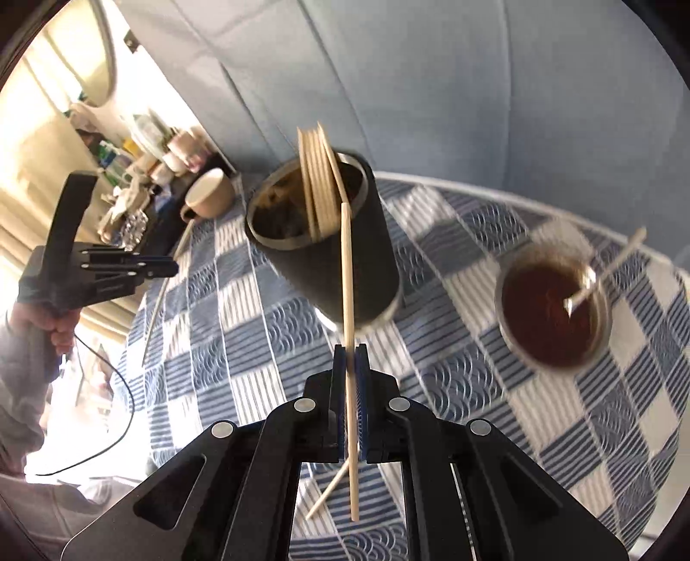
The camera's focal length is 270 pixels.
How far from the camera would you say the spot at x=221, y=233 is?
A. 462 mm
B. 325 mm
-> A
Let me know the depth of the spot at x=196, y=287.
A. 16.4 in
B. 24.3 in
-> A
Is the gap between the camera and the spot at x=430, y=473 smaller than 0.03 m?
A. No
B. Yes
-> A
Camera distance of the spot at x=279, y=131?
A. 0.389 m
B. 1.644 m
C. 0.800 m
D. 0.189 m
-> A
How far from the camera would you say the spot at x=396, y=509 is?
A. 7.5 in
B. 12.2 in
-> A
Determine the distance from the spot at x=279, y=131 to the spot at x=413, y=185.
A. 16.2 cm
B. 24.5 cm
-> B
